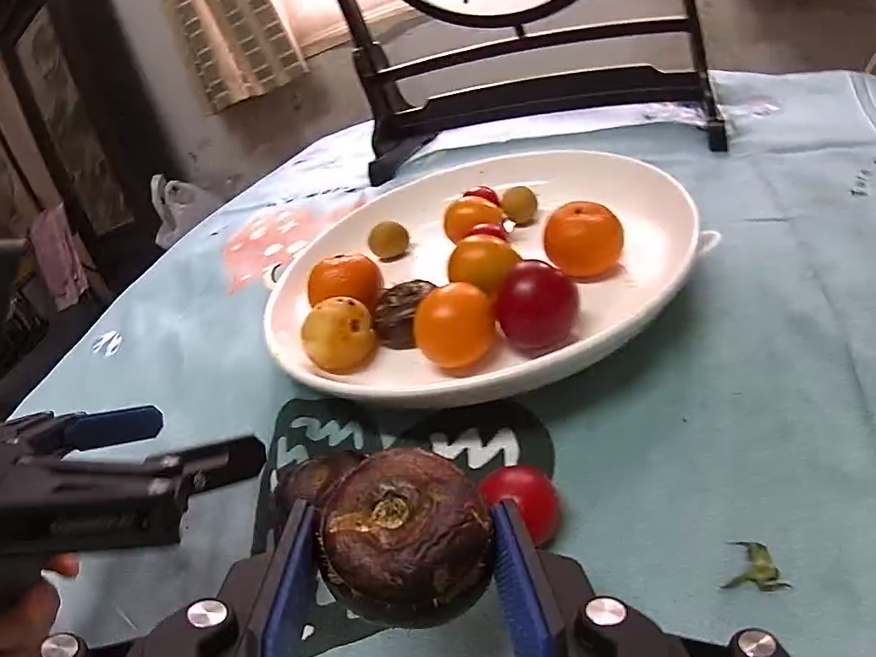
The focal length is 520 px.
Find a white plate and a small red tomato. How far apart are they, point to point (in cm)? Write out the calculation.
White plate: at (658, 213), depth ~ 26.5 cm
Small red tomato: at (526, 485), depth ~ 16.7 cm
Gap in the image plane ~ 16.8 cm
Depth gap = 26.5 - 16.7 = 9.8 cm
Total distance = sqrt(gap in the image plane**2 + depth gap**2) = sqrt(16.8**2 + 9.8**2) = 19.4 cm
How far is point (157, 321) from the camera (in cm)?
44.3
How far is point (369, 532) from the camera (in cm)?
10.7
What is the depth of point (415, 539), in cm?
10.5
